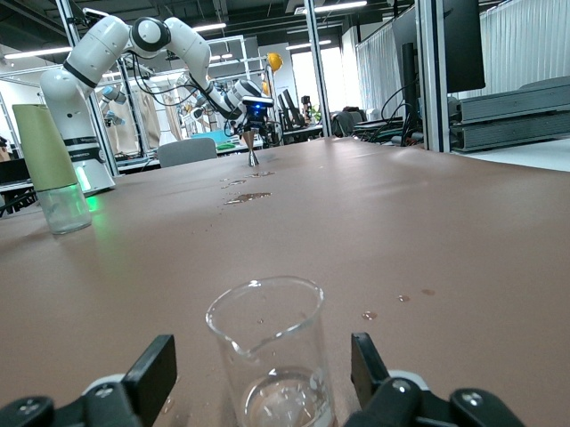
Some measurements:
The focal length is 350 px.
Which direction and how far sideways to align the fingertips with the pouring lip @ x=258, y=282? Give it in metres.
left: 0.013

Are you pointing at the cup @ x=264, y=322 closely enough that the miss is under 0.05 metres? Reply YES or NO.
YES

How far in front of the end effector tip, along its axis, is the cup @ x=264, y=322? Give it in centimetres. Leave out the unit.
7.6

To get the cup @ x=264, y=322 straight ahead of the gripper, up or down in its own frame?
down

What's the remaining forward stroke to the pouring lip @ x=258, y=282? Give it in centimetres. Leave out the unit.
13.6

